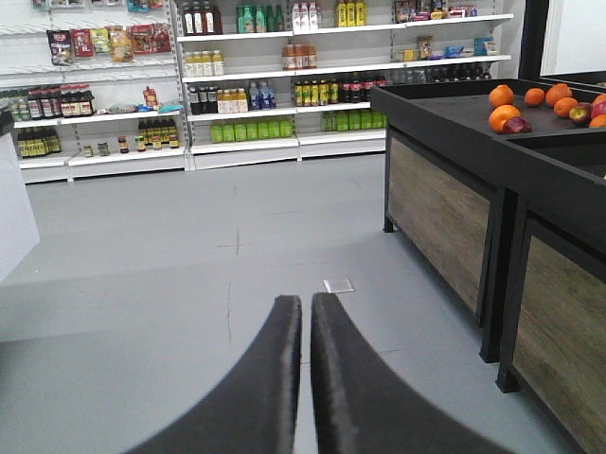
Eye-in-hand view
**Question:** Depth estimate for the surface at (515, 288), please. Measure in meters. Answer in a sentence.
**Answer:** Its depth is about 1.27 metres.

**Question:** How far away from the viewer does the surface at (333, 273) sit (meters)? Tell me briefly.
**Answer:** 2.15 metres.

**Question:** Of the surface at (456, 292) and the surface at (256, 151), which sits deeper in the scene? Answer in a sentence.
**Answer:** It would be the surface at (256, 151).

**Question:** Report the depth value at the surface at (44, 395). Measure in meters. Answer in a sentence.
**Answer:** The depth is 1.51 metres.

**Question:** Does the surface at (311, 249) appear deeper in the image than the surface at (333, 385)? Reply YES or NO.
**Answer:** YES

